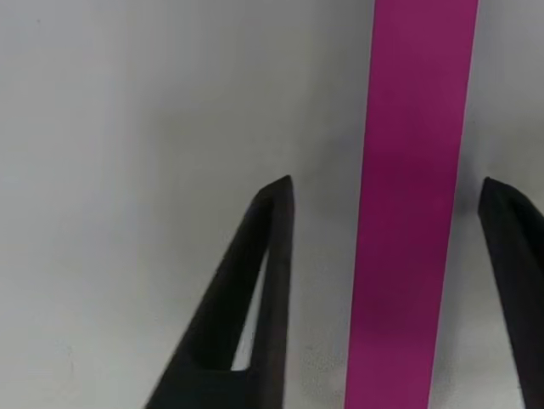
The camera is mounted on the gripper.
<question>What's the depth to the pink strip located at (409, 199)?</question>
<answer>Approximately 10.6 cm.</answer>
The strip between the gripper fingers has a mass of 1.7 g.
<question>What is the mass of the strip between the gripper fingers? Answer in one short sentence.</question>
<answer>The strip has a mass of 1.7 g.</answer>
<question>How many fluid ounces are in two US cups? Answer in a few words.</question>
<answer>16 fluid ounces</answer>
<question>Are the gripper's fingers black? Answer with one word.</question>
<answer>Yes</answer>
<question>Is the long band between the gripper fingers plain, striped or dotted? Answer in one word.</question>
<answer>Plain</answer>
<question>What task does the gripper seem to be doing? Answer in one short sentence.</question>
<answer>It seems to be lining up its open fingers around a magenta strip, perhaps to pick it up.</answer>
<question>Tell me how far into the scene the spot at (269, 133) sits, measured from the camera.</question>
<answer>Approximately 13.1 cm.</answer>
